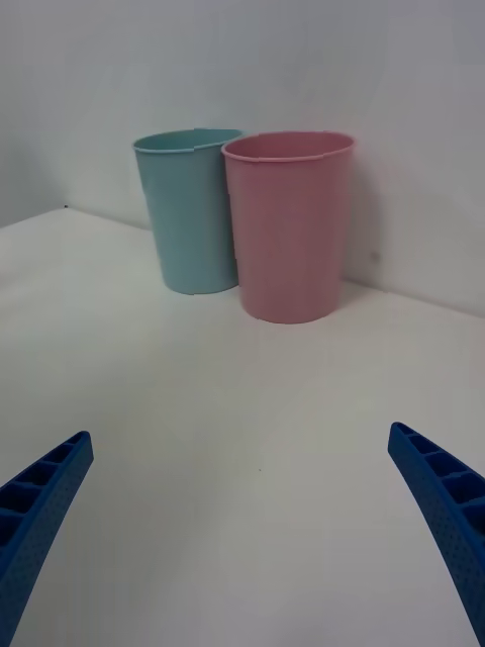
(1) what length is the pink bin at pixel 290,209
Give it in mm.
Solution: It comes to about 266 mm.
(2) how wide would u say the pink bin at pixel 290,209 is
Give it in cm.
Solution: Just about 14.5 cm.
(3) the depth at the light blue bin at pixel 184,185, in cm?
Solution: About 53.5 cm.
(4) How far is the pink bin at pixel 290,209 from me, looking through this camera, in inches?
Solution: It's about 18.0 in away.
